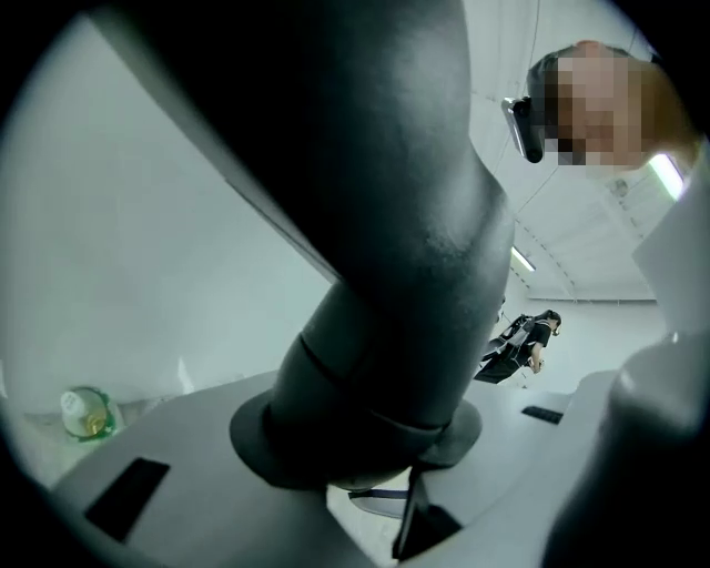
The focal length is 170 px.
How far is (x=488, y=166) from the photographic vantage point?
7.069ft

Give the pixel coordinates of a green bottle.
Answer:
(87, 414)
